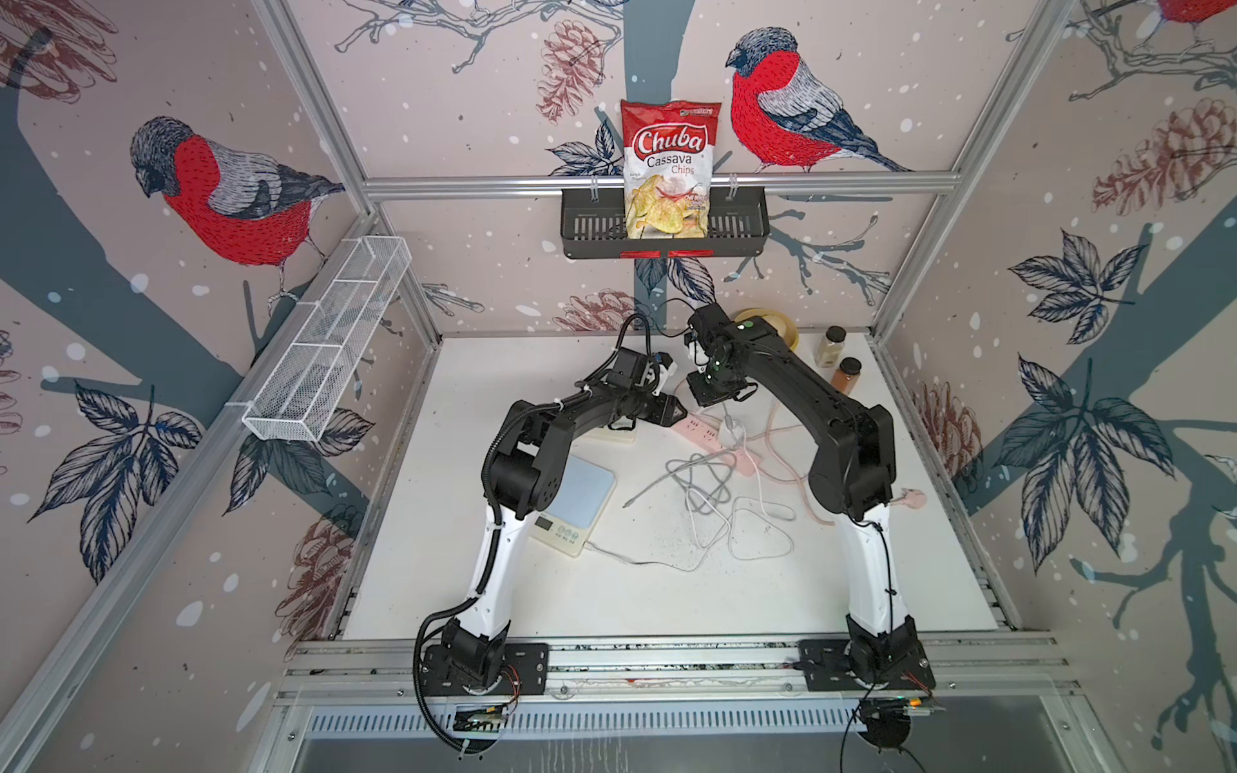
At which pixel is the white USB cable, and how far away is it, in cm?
(699, 567), 85.3 cm
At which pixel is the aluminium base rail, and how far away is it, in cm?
(1012, 665), 76.0 cm
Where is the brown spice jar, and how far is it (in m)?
(845, 378), 1.035 m
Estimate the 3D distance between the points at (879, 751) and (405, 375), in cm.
118.5
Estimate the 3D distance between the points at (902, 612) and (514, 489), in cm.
55.7
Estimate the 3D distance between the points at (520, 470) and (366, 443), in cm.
55.5
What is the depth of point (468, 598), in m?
0.65
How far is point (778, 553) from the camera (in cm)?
87.2
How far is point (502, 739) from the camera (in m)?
0.69
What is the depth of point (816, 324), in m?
1.25
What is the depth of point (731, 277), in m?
1.18
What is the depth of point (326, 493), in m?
0.86
